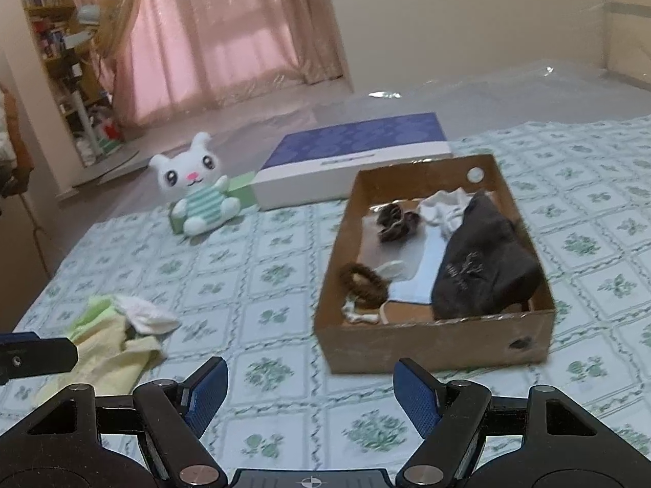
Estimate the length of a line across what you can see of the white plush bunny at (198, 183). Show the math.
Real size ≈ 10.9 cm
Edges: (167, 198), (221, 174)
Size in the image = sqrt((221 - 167)^2 + (198 - 174)^2) = 59 px
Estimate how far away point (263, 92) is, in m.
2.029
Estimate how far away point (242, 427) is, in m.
0.338
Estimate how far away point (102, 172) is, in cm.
155.3
